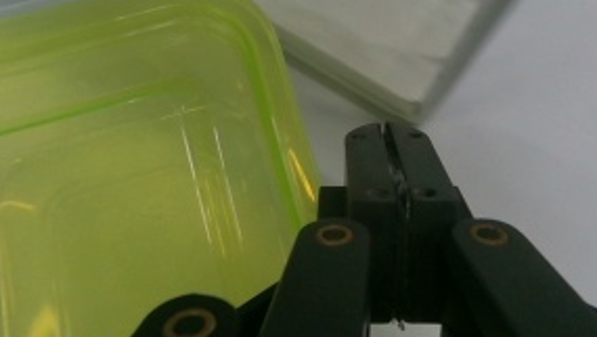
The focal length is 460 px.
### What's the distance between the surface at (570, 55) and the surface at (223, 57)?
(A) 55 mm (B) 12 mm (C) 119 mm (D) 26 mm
(C)

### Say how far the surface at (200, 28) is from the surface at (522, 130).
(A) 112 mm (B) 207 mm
(A)

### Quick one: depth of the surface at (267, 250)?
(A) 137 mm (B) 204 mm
(A)

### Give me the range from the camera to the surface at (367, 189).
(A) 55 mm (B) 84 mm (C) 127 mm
(B)

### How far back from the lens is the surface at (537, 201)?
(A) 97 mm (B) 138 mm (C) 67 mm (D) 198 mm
(B)

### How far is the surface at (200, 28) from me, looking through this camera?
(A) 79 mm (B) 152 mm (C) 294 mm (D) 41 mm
(B)

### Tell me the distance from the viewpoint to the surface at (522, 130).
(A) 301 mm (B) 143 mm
(B)

